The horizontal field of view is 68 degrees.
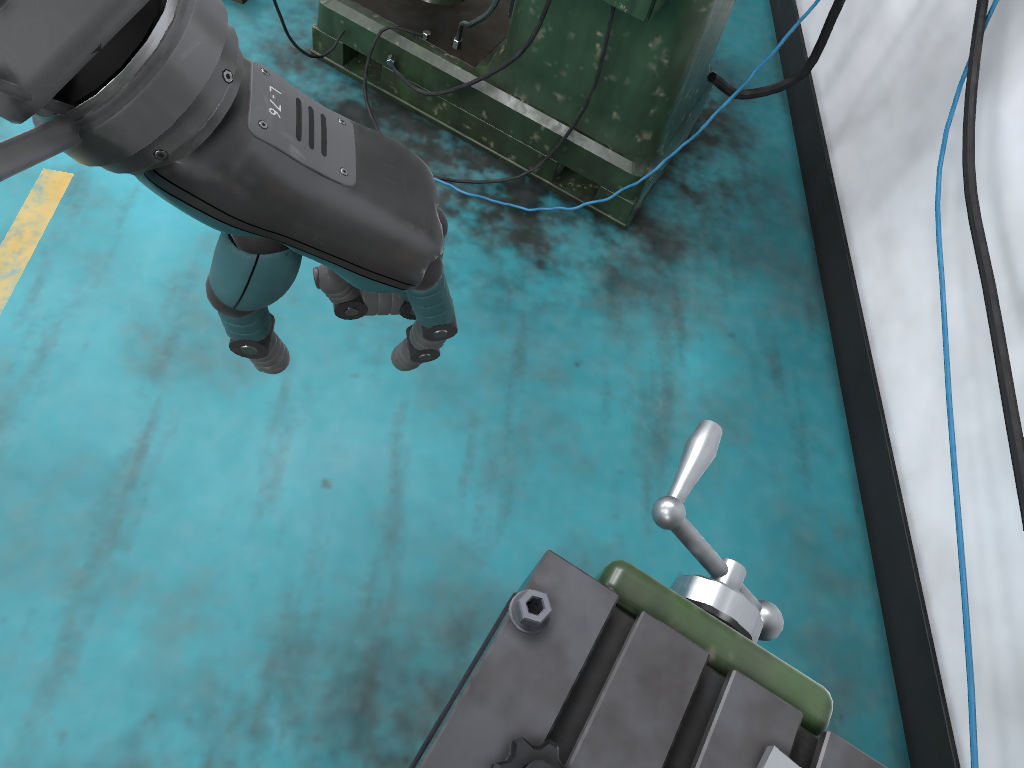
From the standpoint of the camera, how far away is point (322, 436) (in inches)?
64.28

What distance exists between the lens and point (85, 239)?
1765 millimetres

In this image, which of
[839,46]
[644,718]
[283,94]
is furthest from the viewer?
[839,46]

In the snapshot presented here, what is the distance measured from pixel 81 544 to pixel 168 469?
0.669ft

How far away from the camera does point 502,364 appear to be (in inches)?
71.51

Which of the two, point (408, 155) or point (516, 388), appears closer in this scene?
point (408, 155)

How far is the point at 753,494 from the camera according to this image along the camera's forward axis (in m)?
1.770

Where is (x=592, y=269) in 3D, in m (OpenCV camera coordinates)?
(0.216, -0.308, 2.025)

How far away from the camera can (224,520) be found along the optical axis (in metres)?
1.502

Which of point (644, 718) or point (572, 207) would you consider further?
point (572, 207)

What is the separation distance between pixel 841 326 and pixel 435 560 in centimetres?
126.1

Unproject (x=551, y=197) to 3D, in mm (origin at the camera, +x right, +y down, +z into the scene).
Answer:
(112, -528, 2131)

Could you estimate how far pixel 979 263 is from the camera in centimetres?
140.3

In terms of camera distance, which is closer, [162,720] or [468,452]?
[162,720]

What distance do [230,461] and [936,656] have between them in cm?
148.9

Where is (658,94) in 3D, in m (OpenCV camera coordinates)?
(0.362, -0.715, 1.859)

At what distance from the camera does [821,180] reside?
2262 millimetres

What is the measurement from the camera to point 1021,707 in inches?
51.22

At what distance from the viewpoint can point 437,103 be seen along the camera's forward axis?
212.5cm

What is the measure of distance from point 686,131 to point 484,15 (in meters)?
0.733

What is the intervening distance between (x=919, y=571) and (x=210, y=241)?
177.9cm

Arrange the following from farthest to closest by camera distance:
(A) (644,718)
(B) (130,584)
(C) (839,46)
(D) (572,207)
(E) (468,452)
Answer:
1. (C) (839,46)
2. (D) (572,207)
3. (E) (468,452)
4. (B) (130,584)
5. (A) (644,718)

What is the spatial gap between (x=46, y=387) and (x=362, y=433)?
65.5 cm
